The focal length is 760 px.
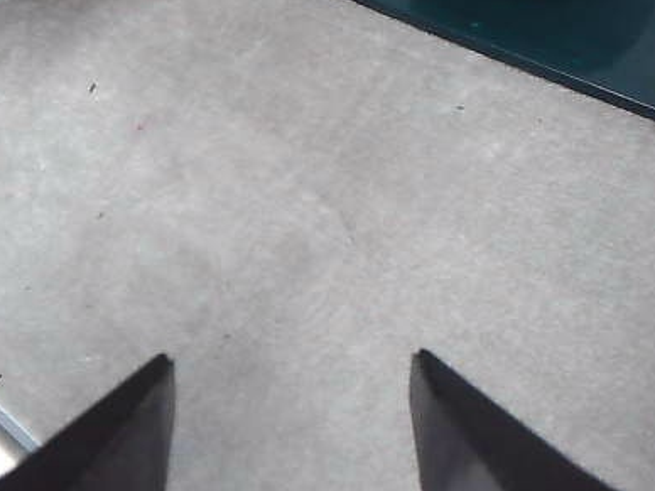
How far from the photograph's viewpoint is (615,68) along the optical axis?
320 millimetres

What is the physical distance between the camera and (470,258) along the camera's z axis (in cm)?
31.4

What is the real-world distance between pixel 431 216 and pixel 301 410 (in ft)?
0.317

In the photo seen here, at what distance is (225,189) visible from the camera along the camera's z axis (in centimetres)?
35.6

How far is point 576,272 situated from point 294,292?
4.49 inches

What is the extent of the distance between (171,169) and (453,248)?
0.144m

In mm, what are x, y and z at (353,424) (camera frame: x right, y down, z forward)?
(10, 70, 305)

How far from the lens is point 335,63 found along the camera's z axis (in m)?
0.364

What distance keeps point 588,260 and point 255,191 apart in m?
0.146

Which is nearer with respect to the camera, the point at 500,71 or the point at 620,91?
the point at 620,91

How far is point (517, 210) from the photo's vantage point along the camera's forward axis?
31.6 cm

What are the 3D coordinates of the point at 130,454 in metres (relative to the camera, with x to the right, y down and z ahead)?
(-0.025, 0.027, 0.098)

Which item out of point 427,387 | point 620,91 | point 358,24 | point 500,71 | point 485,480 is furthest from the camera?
point 358,24

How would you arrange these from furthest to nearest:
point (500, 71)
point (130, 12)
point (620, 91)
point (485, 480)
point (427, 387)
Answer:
point (130, 12), point (500, 71), point (620, 91), point (427, 387), point (485, 480)

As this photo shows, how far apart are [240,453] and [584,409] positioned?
0.133 meters

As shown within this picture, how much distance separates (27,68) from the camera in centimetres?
42.0

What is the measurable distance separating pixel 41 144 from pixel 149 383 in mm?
324

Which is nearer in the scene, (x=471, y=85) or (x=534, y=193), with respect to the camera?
(x=534, y=193)

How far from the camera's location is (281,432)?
0.312m

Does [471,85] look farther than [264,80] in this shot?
No

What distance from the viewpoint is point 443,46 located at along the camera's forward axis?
35.1 cm

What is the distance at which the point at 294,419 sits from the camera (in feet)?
1.024

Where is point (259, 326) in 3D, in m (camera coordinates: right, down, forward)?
(-0.029, 0.035, 0.329)
